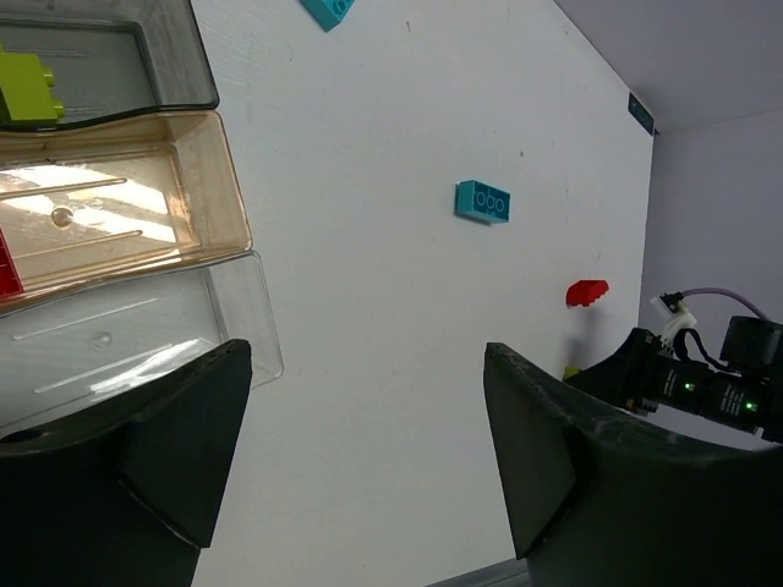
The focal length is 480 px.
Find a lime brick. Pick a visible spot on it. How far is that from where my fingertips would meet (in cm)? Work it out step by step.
Where the fingertips would meet: at (364, 352), depth ≈ 14.9 cm
Lime brick: at (27, 88), depth ≈ 22.7 cm
Ahead = object depth − fingertip depth = 22.7 − 14.9 = 7.8 cm
Right of the fingertips ≈ -16.5 cm
Down from the fingertips ≈ -11.7 cm
Straight-line distance = √(ahead² + right² + down²) = √(7.8² + (-16.5)² + (-11.7)²) = 21.7 cm
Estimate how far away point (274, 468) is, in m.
0.364
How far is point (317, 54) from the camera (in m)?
0.379
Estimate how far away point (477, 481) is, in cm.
52.8
